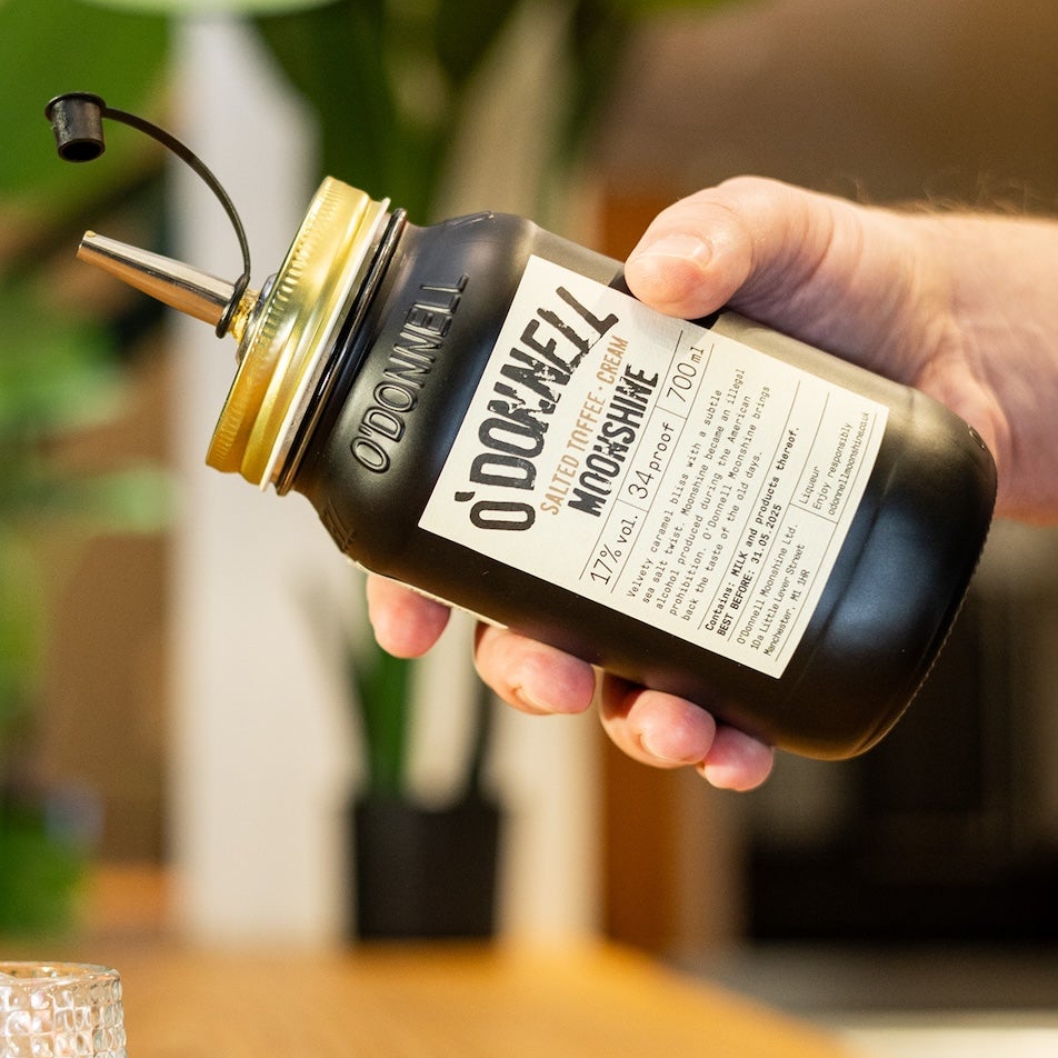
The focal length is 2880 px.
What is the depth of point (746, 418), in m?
0.724
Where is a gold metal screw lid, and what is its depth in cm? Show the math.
Position in the image: (295, 332)
Edges: (235, 472), (355, 189)
Span in pixels = √((355 - 235)² + (472 - 189)²) = 307 px
Physical span ≈ 7.7 cm
Depth = focal length × physical span / span in pixels = 2880 × 7.7 / 307 = 72.2 cm
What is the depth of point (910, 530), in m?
0.731
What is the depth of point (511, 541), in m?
0.714
